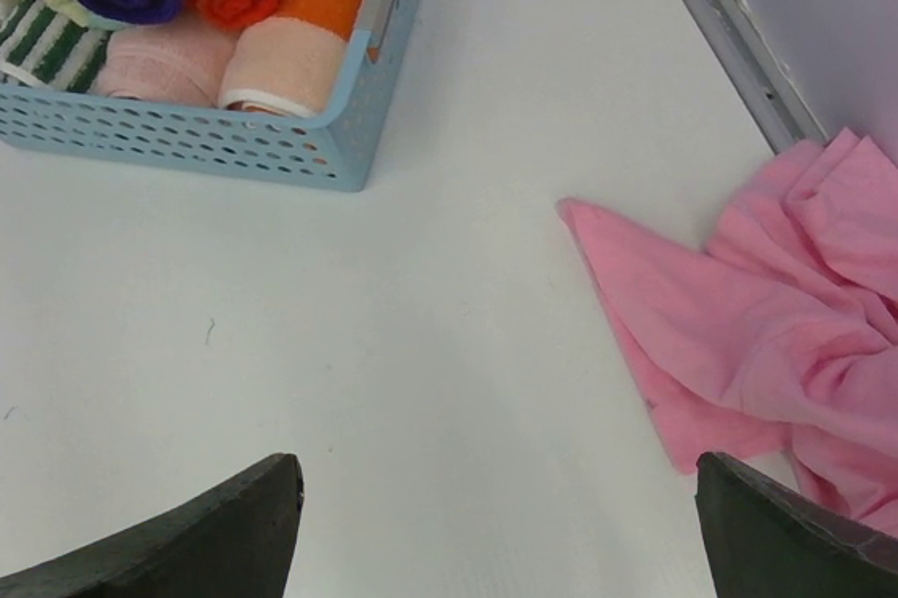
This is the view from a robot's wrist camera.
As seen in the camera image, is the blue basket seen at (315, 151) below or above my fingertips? above
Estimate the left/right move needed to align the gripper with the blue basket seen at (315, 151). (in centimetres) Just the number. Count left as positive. 10.4
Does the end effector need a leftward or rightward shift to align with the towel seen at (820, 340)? right
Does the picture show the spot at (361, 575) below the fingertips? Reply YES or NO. YES
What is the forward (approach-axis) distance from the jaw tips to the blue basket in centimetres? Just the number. 26.6
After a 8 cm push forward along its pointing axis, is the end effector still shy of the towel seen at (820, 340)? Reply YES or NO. YES
